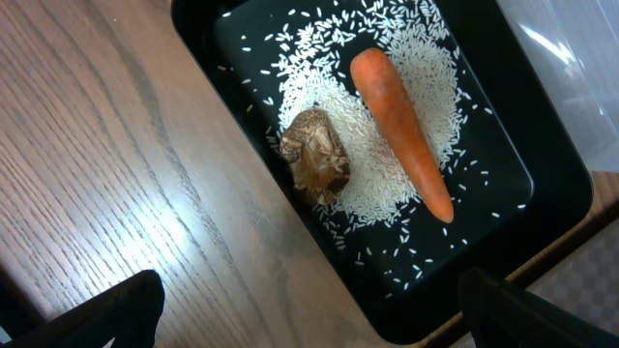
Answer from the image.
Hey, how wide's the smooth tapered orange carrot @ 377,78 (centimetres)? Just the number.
2.3

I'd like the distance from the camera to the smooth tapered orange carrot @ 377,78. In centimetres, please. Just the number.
20.9

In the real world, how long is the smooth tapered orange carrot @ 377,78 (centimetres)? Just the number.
13.5

